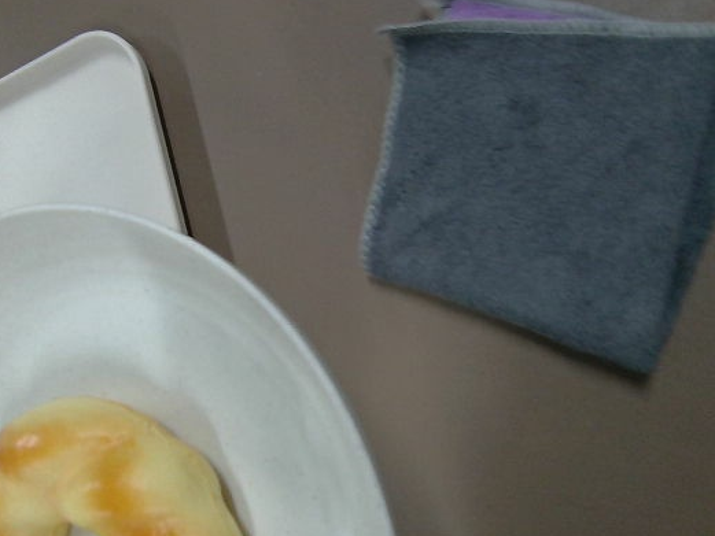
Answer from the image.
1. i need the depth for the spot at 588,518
Approx. 0.255 m.
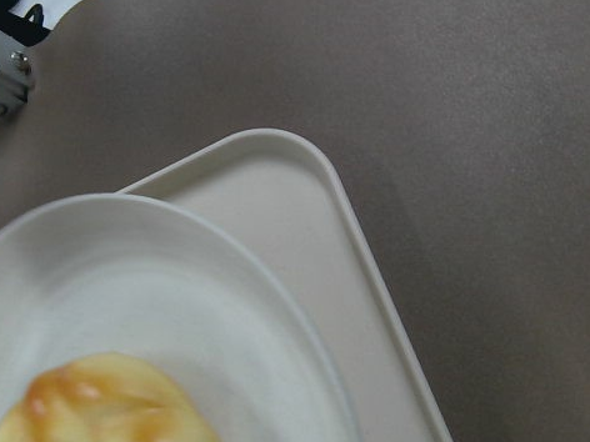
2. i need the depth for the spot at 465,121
Approx. 0.218 m.
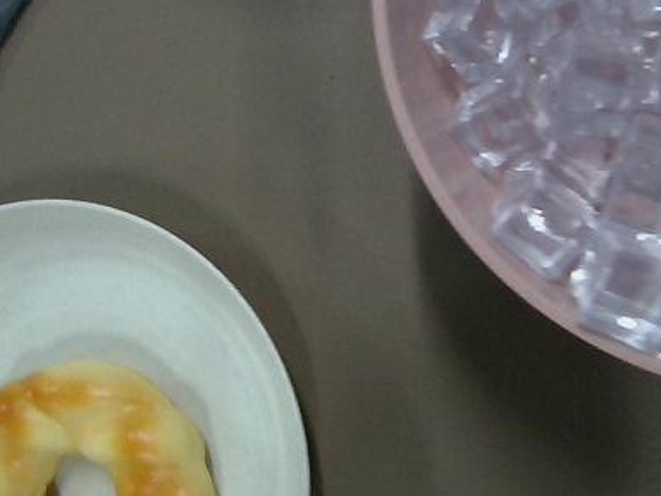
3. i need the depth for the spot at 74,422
Approx. 0.302 m.
